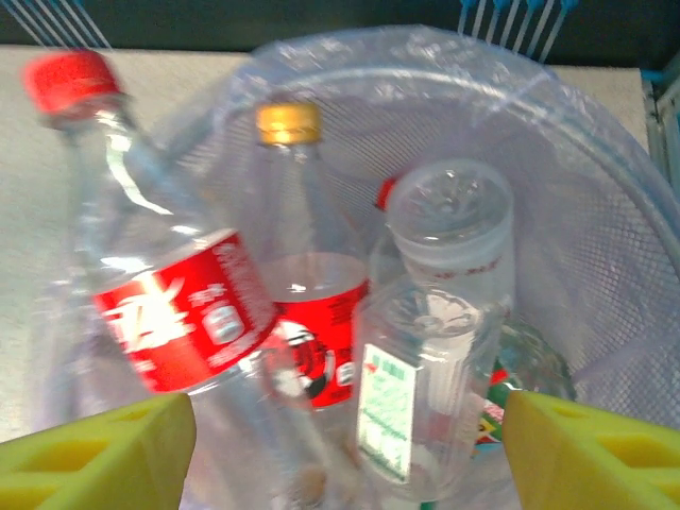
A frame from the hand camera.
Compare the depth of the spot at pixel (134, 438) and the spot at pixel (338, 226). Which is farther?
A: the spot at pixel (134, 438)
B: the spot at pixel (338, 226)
B
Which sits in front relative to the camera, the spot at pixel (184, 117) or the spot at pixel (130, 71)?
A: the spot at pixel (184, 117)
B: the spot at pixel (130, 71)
A
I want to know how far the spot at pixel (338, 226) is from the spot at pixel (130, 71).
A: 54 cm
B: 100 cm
A
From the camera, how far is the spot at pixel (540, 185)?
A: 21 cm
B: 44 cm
A
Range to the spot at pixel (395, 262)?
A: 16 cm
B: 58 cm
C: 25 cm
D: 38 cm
C
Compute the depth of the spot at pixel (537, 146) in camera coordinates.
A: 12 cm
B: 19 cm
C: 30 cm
B
